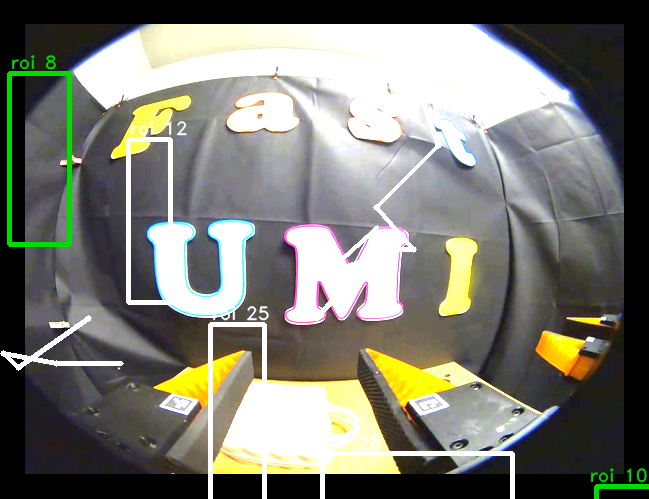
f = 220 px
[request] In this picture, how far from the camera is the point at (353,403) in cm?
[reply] 54.5
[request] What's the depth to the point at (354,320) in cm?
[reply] 60.9
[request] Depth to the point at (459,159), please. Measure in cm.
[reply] 68.5
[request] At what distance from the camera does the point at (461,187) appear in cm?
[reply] 67.5
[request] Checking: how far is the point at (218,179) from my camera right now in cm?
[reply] 56.3
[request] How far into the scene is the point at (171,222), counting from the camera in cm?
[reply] 53.2
